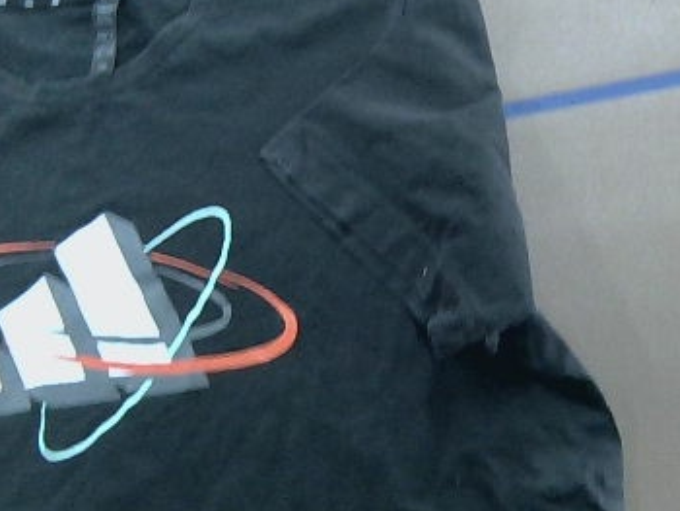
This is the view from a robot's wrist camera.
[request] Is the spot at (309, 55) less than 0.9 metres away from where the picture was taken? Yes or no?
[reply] yes
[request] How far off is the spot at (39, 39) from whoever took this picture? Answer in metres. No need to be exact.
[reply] 0.61
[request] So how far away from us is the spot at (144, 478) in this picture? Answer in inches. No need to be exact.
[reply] 19
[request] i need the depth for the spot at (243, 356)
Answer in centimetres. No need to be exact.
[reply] 49
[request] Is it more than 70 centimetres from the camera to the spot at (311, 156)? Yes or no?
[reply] no
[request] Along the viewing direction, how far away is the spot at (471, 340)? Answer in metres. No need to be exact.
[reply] 0.47
